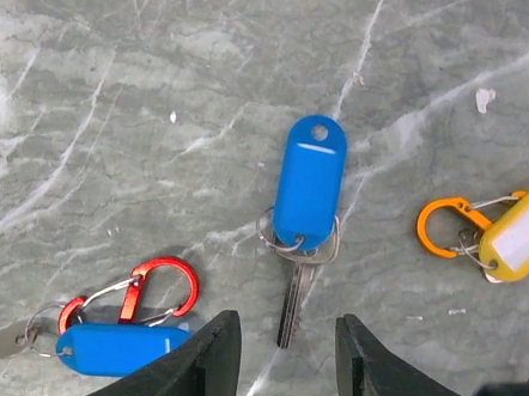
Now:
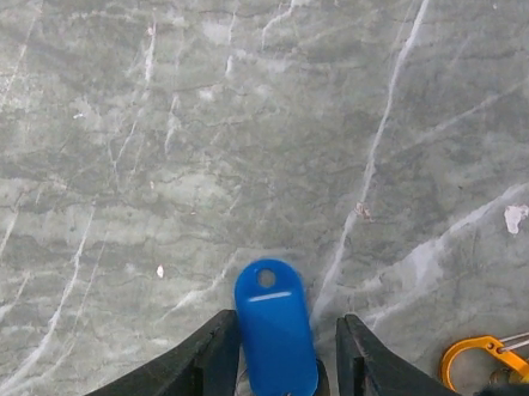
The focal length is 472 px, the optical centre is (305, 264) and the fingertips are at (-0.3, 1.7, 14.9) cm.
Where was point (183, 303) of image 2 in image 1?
[192, 148]
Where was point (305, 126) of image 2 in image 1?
out of view
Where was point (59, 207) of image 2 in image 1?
[81, 47]
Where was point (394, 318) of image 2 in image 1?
[379, 178]
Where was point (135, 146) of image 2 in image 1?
out of view
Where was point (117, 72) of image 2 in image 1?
out of view
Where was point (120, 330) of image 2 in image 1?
[130, 169]
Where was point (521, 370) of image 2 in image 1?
[484, 226]
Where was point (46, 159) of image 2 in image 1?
[72, 1]
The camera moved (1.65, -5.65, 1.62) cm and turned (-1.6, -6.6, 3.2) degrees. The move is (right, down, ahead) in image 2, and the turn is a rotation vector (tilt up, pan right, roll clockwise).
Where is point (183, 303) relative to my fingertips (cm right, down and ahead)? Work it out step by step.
Same point in image 1: (192, 148)
Lens distortion: small
With the camera's turn undone = (192, 148) rotated by (1.6, 6.6, -3.2) degrees = (241, 141)
Shift in y = 141 - 303 = -162 px
Pixels from centre = 141 - 264 = -123 px
Depth = (focal length * move down - pixels from centre * move ahead) / shift = (472 * (-5.65) - (-123) * 1.62) / (-162) = (-2666.8 - (-199.26)) / (-162) = -2467.54 / (-162) = 15.2 cm
Right of the camera = (x - centre x) * depth / focal length = (183 - 305) * 15.2 / 472 = -3.9 cm
Down from the camera = (y - centre y) * depth / focal length = (303 - 264) * 15.2 / 472 = 1.3 cm
From the fingertips = (right, down, depth) - fingertips = (-3.9, 1.3, 15.2) - (-0.3, 1.7, 14.9) = (-3.6, -0.4, 0.3) cm
If I closed now, would that point be between the fingertips? maybe
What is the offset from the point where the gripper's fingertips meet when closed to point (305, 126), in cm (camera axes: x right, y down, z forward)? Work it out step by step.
Same point in image 1: out of view, so can't triangulate
Depth ≈ 14.7 cm
Right of the camera = (x - centre x) * depth / focal length = (305 - 305) * 14.7 / 472 = 0.0 cm
Down from the camera = (y - centre y) * depth / focal length = (126 - 264) * 14.7 / 472 = -4.3 cm
From the fingertips = (right, down, depth) - fingertips = (0.0, -4.3, 14.7) - (-0.3, 1.7, 14.9) = (0.3, -6.0, -0.2) cm
If I closed now, would that point be between the fingertips? no
